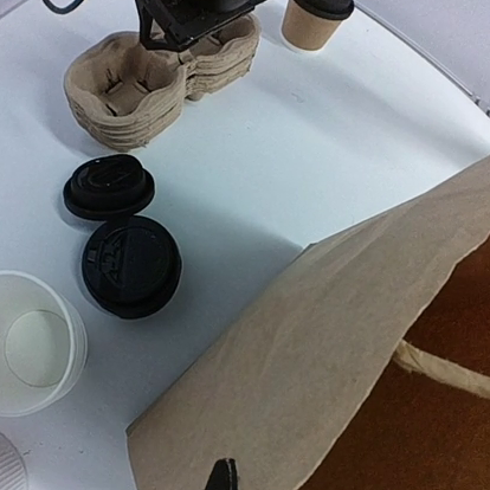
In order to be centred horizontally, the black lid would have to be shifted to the right.
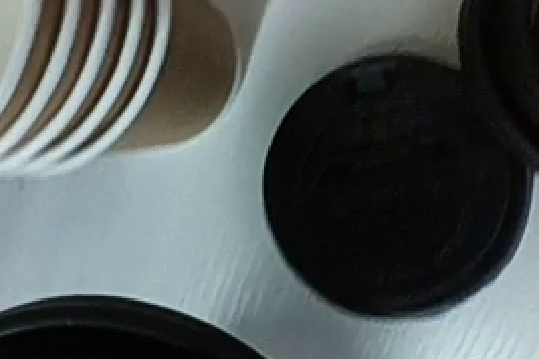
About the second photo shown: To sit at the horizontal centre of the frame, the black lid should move left.
